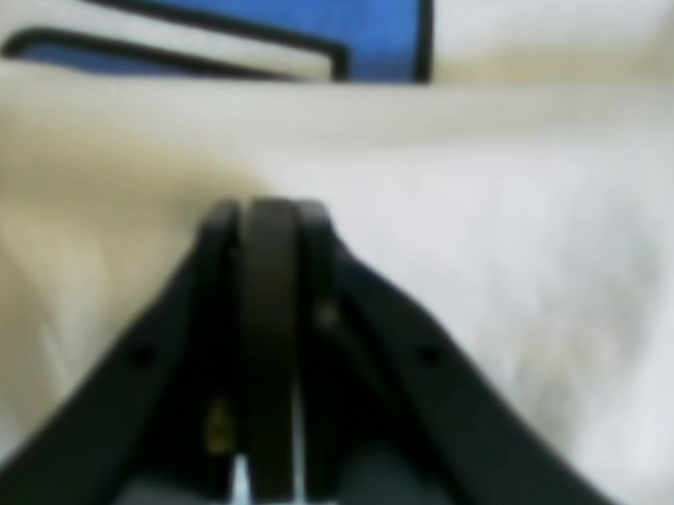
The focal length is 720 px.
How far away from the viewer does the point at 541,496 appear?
0.210 feet

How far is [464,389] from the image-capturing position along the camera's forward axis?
0.080 meters

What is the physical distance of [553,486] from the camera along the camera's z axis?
6.6 centimetres

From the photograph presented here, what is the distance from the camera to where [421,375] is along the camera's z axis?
81 mm

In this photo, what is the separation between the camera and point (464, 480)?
2.59 inches

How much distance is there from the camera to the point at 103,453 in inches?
2.63

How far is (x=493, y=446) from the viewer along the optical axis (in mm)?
71

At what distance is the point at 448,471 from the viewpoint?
2.65 inches
